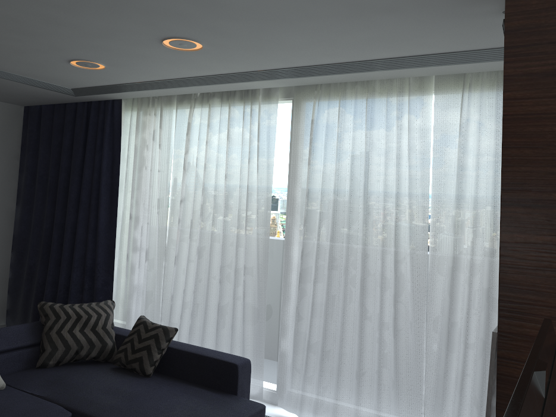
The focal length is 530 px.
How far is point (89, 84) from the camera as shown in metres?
4.49

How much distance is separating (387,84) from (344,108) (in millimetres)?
362

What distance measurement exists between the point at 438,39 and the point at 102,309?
3.19 m

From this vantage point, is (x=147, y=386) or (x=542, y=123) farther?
(x=147, y=386)

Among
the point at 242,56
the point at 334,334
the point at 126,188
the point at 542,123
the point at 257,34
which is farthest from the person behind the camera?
the point at 126,188

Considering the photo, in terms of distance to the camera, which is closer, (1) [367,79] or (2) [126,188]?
(1) [367,79]

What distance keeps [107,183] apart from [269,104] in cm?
196

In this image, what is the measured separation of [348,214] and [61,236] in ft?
10.6

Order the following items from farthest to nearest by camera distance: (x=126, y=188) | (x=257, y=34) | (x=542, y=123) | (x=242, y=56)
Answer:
(x=126, y=188) > (x=242, y=56) > (x=257, y=34) > (x=542, y=123)

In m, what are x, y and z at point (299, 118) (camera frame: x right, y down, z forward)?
(0.17, -0.72, 4.18)

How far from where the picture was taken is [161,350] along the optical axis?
3.92m

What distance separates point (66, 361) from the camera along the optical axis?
398cm

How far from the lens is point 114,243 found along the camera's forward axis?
16.9ft

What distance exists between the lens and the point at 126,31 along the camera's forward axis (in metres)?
2.97

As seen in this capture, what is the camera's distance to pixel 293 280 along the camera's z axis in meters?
4.20

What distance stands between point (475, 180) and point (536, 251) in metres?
1.78

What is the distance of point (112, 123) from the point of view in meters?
5.25

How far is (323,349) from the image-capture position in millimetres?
4002

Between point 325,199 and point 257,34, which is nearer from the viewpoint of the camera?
point 257,34

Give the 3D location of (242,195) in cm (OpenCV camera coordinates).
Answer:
(-30, -11, 449)

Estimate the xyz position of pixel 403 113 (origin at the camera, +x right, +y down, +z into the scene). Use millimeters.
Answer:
(896, -679, 3730)

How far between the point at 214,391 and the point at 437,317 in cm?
160

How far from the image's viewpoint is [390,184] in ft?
12.5
